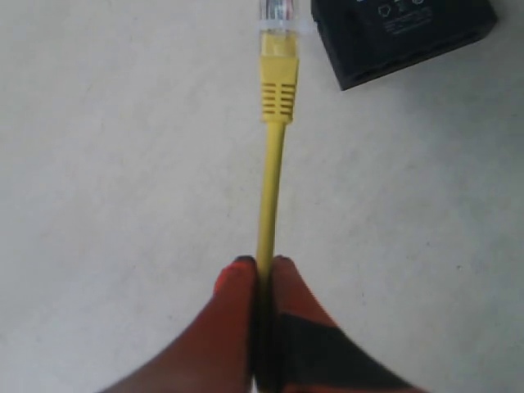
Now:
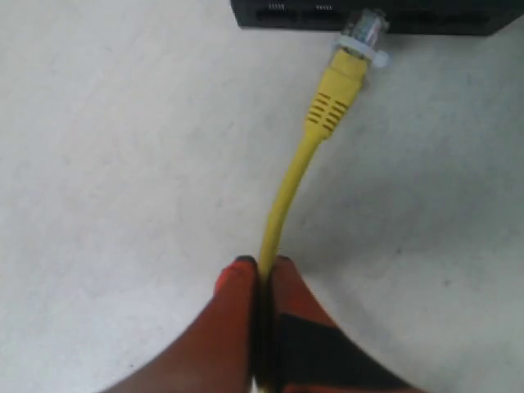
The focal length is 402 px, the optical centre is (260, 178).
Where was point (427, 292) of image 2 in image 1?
[445, 272]
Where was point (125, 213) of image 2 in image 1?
[259, 202]
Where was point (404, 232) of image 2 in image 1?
[433, 233]
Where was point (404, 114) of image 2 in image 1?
[437, 160]
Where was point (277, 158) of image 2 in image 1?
[356, 179]
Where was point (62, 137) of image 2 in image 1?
[227, 154]
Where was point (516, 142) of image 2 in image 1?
[506, 184]
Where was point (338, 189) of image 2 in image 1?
[393, 202]
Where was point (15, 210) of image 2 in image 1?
[193, 194]
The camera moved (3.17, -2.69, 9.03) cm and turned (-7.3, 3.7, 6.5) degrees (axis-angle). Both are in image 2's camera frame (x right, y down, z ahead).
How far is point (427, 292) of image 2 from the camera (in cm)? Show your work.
In image 1: (445, 272)
Lens distortion: small
With the camera's turn undone = (445, 272) rotated by (7.3, -3.7, -6.5) degrees = (418, 199)
Parallax in y = 199 − 292 = -93 px
Pixels from centre = 199 − 178 = 21 px
Depth = (focal length × move down − pixels from centre × move ahead) / parallax = (402 × (-2.69) − 21 × 9.03) / (-93) = (-1081.38 − 189.63) / (-93) = -1271.01 / (-93) = 13.7 cm
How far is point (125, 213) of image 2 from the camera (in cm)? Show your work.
In image 1: (259, 202)
Lens distortion: small
With the camera's turn undone = (259, 202) rotated by (7.3, -3.7, -6.5) degrees = (233, 152)
Parallax in x = 233 − 125 = 108 px
Pixels from centre = 233 − 260 = -27 px
Depth = (focal length × move right − pixels from centre × move ahead) / parallax = (402 × 3.17 − (-27) × 9.03) / 108 = (1274.34 − (-243.81)) / 108 = 1518.15 / 108 = 14.1 cm
